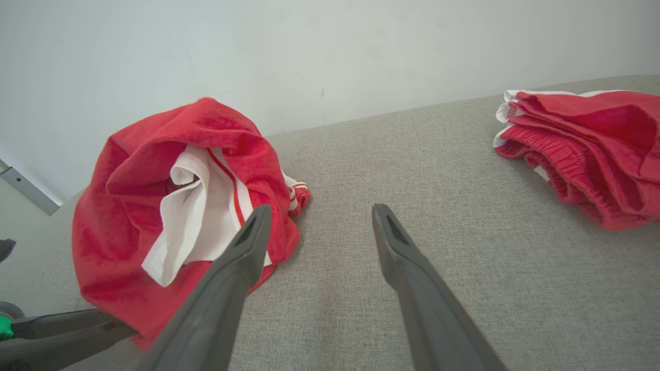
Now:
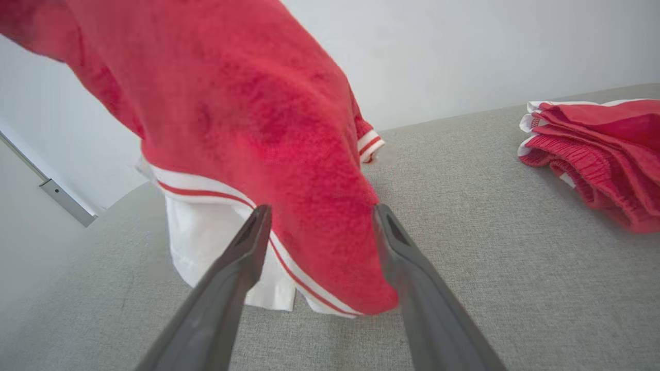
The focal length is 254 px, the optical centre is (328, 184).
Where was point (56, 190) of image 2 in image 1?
[18, 179]
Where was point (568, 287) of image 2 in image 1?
[537, 286]
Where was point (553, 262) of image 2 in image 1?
[523, 259]
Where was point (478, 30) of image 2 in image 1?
[460, 15]
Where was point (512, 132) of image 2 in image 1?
[489, 122]
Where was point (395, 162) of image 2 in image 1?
[369, 152]
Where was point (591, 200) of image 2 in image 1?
[564, 194]
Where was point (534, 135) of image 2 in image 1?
[510, 125]
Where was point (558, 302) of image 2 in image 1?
[527, 301]
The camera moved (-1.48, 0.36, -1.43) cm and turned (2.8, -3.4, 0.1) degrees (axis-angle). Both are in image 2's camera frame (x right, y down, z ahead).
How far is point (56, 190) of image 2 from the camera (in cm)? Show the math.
Match in image 1: (18, 179)
Lens distortion: too large to triangulate
Depth by eye ≈ 83.4 cm
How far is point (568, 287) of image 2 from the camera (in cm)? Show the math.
Match in image 1: (537, 286)
Lens distortion: too large to triangulate
Depth by eye ≈ 14.7 cm
